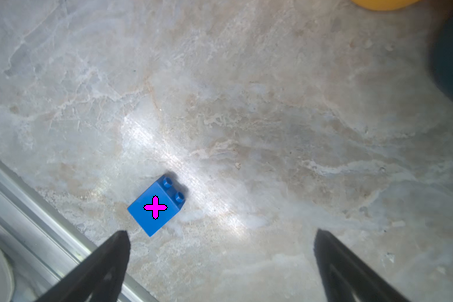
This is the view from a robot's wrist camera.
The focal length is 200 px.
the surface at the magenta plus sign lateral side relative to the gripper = Left.
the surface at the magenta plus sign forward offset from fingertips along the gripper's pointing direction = 6.3 cm.
